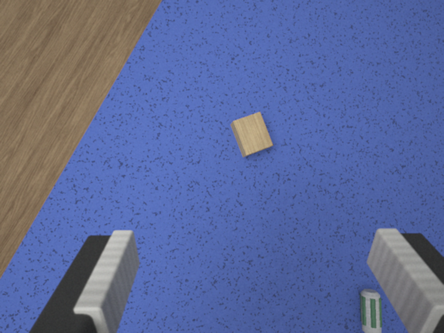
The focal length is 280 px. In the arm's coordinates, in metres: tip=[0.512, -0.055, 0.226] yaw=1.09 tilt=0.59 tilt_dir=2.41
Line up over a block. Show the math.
Block: at (251, 134)
Spot straight below the gripper: (201, 209)
Gap right in the image ≈ 0.050 m
Gap up in the image ≈ 0.077 m
Image right, in the arm's axes = (cos(yaw), sin(yaw)) = (cos(1.09), sin(1.09)) = (0.462, 0.887)
Image up, in the arm's axes = (-sin(yaw), cos(yaw)) = (-0.887, 0.462)
Move = gap right × image right + gap up × image up = 0.050 × (0.462, 0.887) + 0.077 × (-0.887, 0.462) = (-0.045, 0.080) m
Target = tip + move = (0.512, -0.055) + (-0.045, 0.080) = (0.467, 0.025) m
Length of the move = √((-0.045)² + 0.080²) = 0.092 m
Lined up to begin with (within 0.02 m)? 0.092 ≥ 0.02, so no
